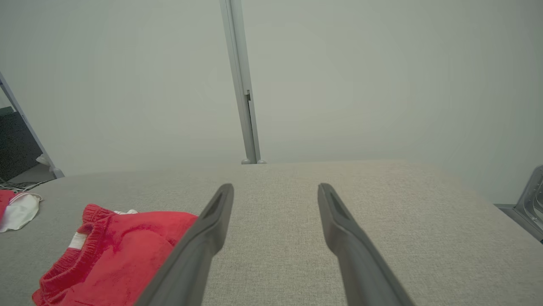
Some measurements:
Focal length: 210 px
How much is the distance from the spot at pixel (90, 118) to the folded garment at (114, 255)? (Unit: metres) Tell me briefly.
=> Going straight from the spot at pixel (90, 118) to the folded garment at (114, 255) covers 0.907 meters.
How much is the distance from the spot at pixel (302, 129) to the spot at pixel (443, 96)? (Unit: metres) Tell me briefly.
=> Going straight from the spot at pixel (302, 129) to the spot at pixel (443, 96) covers 0.444 meters.
How much is the distance from the spot at pixel (394, 240) to the spot at pixel (44, 239)? (Unit: metres) Tell me briefly.
=> Going straight from the spot at pixel (394, 240) to the spot at pixel (44, 239) covers 0.534 meters.
How much is the distance from the spot at pixel (91, 188) to the spot at pixel (180, 95)? (Unit: metres) Tell me briefly.
=> Going straight from the spot at pixel (91, 188) to the spot at pixel (180, 95) covers 0.433 meters.
Can you tell how far the folded garment at (114, 255) is from the camera? (Unit: metres) Tell me briefly.
=> The distance between the lens and the folded garment at (114, 255) is 0.229 meters.
does the spot at pixel (443, 96) sit closer to the lens than the spot at pixel (91, 188) does
Yes or no?
=> no
How far is the spot at pixel (302, 129) from where the picture was taken? (Unit: metres) Tell me briefly.
=> The estimated depth of the spot at pixel (302, 129) from the camera is 0.746 meters.
How far off is the spot at pixel (180, 95) from whoever took this picture? (Unit: metres) Tell me briefly.
=> The spot at pixel (180, 95) has a depth from the camera of 0.766 meters.
